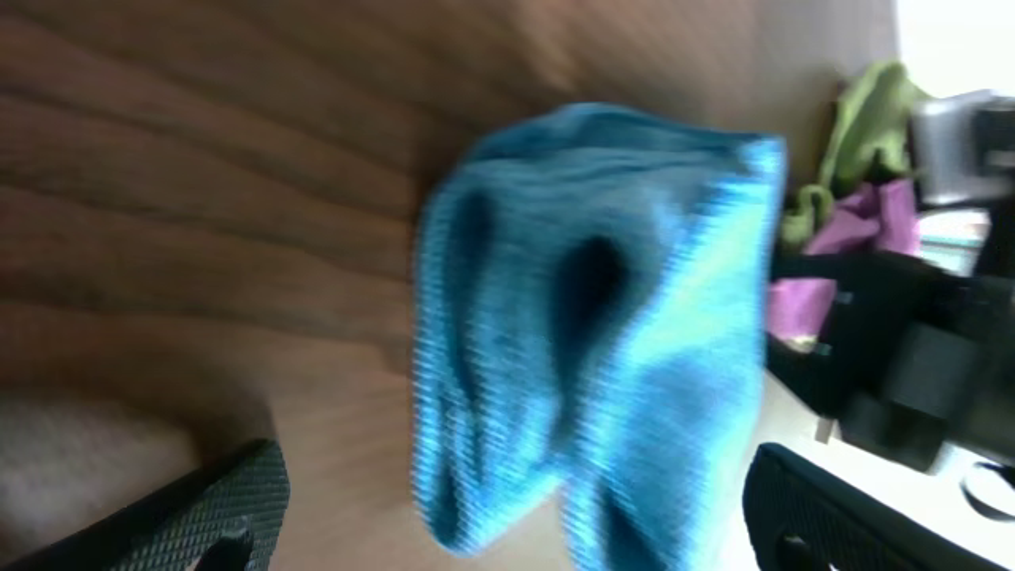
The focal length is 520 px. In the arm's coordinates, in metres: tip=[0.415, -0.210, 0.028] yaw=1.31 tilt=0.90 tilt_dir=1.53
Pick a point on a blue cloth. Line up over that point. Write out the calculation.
Blue cloth: at (597, 230)
Spot straight below the gripper: (377, 401)
Error right in the picture: about 0.026 m
Error up in the picture: about 0.041 m
Picture right, in the arm's axes = (cos(yaw), sin(yaw)) = (cos(1.31), sin(1.31)) = (0.258, 0.966)
Picture up, in the arm's axes = (-sin(yaw), cos(yaw)) = (-0.966, 0.258)
Move = error right * picture right + error up * picture up = 0.026 * (0.258, 0.966) + 0.041 * (-0.966, 0.258) = (-0.033, 0.036) m
Goal = tip + move = (0.415, -0.210) + (-0.033, 0.036) = (0.382, -0.174) m
Length of the move = sqrt((-0.033)^2 + 0.036^2) = 0.049 m
Lined up before moving (within 0.02 m)? 0.049 >= 0.02, so no
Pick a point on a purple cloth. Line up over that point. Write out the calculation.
Purple cloth: at (873, 224)
Spot straight below the gripper: (377, 401)
Error right in the picture: about 0.416 m
Error up in the picture: about -0.003 m
Picture right, in the arm's axes = (cos(yaw), sin(yaw)) = (cos(1.31), sin(1.31)) = (0.258, 0.966)
Picture up, in the arm's axes = (-sin(yaw), cos(yaw)) = (-0.966, 0.258)
Move = error right * picture right + error up * picture up = 0.416 * (0.258, 0.966) + (-0.003) * (-0.966, 0.258) = (0.110, 0.401) m
Goal = tip + move = (0.415, -0.210) + (0.110, 0.401) = (0.525, 0.191) m
Length of the move = sqrt(0.110^2 + 0.401^2) = 0.416 m
Lined up before moving (within 0.02 m)? 0.416 >= 0.02, so no
